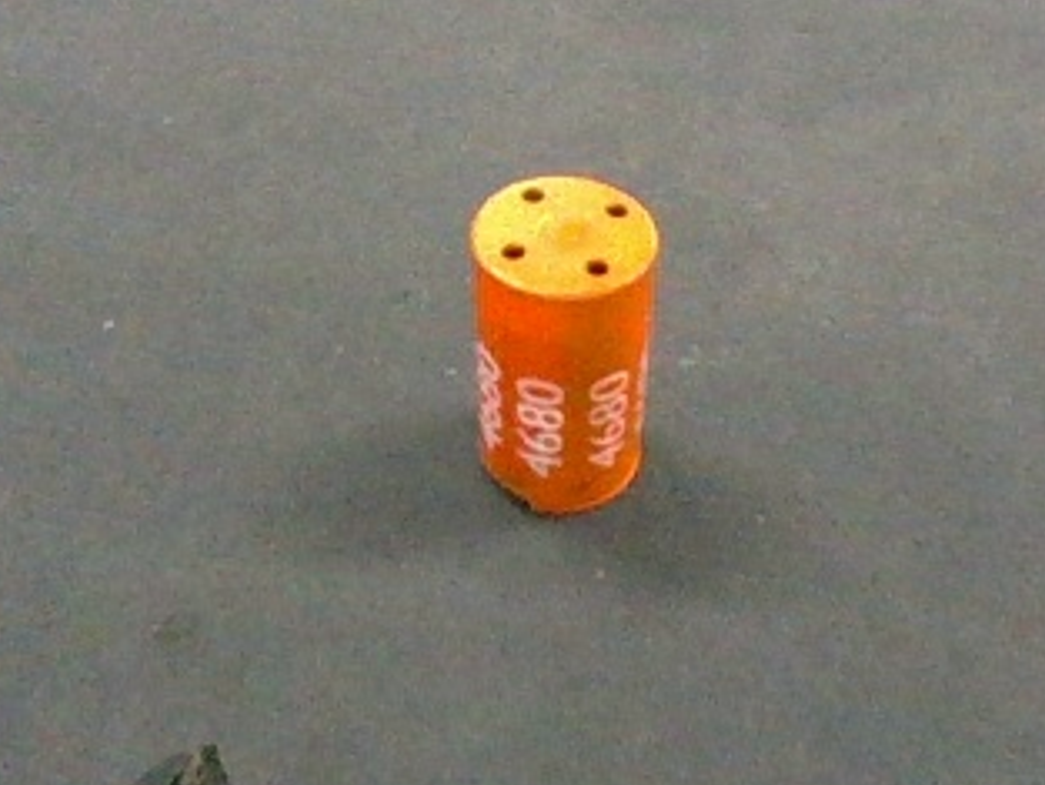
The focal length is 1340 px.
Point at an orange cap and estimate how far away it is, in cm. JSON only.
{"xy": [562, 342], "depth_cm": 31.3}
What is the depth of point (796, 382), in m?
0.401
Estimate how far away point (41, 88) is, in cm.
48.5
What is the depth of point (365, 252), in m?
0.431
